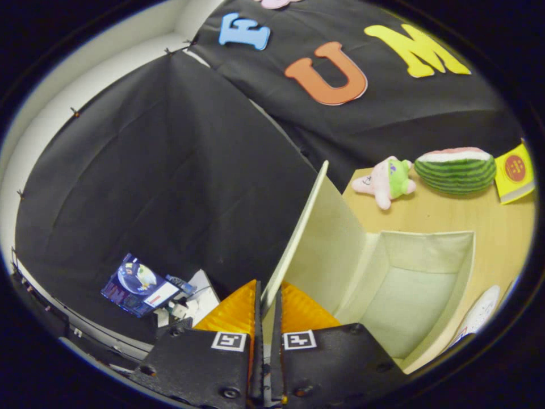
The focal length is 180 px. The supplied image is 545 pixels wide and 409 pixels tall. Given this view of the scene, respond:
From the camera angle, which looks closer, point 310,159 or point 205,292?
point 205,292

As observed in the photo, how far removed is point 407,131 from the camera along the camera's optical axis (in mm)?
509

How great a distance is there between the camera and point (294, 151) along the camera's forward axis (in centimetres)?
93.1

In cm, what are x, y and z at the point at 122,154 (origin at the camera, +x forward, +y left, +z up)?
(62.8, 72.1, 28.6)

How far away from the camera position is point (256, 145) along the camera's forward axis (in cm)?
84.5

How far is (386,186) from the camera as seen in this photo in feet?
1.680

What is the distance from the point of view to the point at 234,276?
962 millimetres

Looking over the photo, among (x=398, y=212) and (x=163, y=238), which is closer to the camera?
(x=398, y=212)

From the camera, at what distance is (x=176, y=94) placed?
0.642 meters

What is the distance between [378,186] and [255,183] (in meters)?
0.560

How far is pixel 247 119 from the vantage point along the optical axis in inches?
31.52

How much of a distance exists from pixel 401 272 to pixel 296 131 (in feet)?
2.748

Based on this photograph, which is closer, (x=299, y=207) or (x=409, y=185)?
(x=409, y=185)

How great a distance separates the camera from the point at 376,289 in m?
0.321

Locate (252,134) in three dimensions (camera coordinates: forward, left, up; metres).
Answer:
(0.828, 0.092, 0.388)

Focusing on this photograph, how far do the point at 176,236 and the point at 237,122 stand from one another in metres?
0.715

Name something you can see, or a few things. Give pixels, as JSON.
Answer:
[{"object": "lid", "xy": [312, 238]}]

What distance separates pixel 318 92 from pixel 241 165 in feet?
1.729
